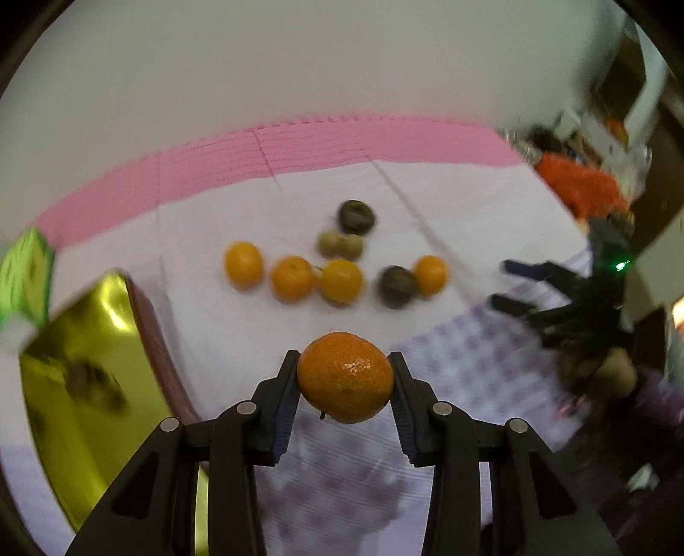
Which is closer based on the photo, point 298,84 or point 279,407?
point 279,407

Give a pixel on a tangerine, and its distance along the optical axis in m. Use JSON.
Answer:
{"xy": [345, 377], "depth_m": 0.092}

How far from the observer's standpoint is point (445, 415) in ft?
0.23

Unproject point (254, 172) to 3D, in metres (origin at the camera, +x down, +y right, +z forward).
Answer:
(-0.161, -0.121, 0.320)

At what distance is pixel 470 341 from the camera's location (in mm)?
251

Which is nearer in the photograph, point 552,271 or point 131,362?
point 131,362

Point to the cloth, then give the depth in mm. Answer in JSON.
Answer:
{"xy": [470, 377], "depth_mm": 231}

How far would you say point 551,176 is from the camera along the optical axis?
1.526 feet

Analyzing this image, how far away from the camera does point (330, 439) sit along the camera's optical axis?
0.18 m

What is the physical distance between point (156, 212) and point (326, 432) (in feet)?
1.05

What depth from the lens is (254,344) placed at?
8.45 inches

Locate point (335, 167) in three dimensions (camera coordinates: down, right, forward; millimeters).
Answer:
(-176, -11, 350)

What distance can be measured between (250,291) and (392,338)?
0.14 m

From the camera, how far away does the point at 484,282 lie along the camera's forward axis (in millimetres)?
291

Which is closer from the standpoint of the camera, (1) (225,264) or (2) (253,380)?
(2) (253,380)

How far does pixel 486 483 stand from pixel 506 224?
1.222 feet

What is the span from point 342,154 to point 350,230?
6.65 inches

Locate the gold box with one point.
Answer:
(86, 342)

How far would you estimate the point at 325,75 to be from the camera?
33.0 cm

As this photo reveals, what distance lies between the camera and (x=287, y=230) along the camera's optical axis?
0.28 meters
